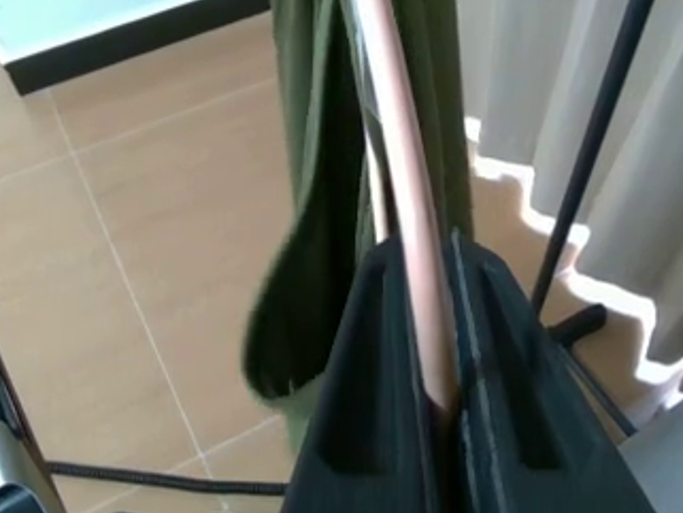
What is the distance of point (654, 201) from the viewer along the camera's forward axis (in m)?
1.018

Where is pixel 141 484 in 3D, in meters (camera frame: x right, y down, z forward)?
(-0.314, 0.362, 1.098)

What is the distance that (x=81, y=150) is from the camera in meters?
1.548

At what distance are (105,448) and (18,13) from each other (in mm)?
1007

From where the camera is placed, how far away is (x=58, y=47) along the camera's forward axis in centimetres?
165.4

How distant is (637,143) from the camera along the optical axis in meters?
1.004

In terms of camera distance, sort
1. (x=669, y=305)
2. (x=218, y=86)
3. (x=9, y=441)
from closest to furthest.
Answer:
1. (x=9, y=441)
2. (x=669, y=305)
3. (x=218, y=86)

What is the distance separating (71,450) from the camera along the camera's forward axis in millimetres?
1156

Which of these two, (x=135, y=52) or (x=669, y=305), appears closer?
(x=669, y=305)

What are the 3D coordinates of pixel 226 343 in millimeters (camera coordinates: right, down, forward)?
(-201, 157, 1242)

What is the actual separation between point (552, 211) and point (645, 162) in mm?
293

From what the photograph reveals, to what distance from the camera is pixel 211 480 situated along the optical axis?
1.093 meters

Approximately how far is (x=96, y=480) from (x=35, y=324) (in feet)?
1.156

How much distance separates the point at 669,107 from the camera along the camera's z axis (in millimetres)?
916

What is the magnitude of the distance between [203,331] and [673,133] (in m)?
0.833

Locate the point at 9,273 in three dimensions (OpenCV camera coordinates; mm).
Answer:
(-643, 35, 1382)

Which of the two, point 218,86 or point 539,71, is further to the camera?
point 218,86

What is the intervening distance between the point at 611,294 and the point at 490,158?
0.367 meters

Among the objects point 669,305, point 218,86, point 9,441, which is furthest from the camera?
point 218,86

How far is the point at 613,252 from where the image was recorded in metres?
1.161

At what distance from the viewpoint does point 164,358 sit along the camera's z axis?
1236 millimetres

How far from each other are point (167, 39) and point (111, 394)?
3.083 feet

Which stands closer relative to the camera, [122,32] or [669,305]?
[669,305]
